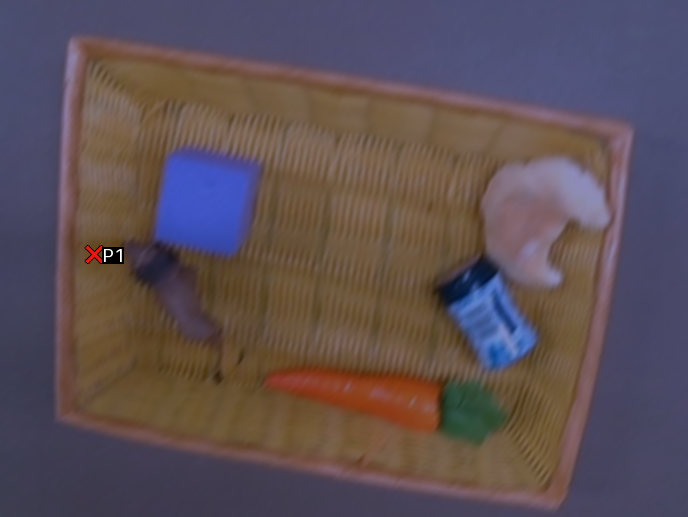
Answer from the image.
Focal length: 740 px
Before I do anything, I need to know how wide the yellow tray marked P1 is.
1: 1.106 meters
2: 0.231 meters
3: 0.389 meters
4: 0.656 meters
3
